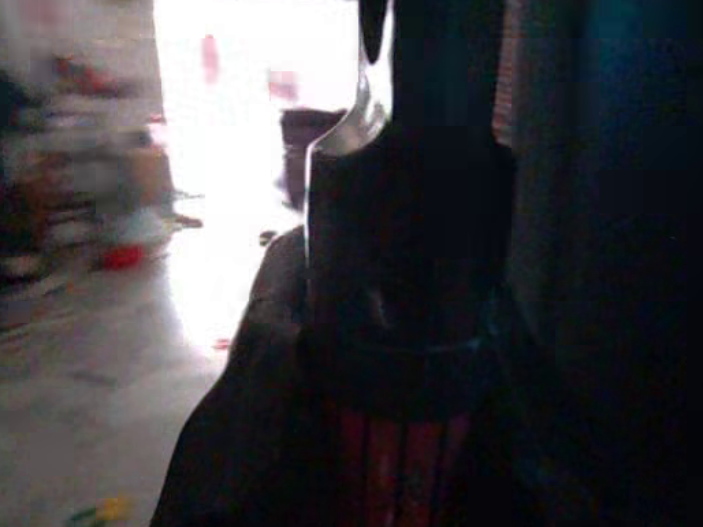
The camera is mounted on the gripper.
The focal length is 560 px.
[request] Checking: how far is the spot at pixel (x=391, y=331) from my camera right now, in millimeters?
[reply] Roughly 63 millimeters.
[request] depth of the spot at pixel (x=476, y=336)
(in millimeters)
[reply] 64 millimeters or so.
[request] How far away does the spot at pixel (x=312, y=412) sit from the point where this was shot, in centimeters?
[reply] Roughly 6.6 centimeters from the viewpoint.
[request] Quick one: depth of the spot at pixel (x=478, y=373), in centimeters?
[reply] 6.6 centimeters or so.
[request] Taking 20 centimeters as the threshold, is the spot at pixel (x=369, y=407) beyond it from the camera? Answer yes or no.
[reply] no
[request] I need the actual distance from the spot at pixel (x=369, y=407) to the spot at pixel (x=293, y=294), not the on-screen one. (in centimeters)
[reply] About 1.9 centimeters.
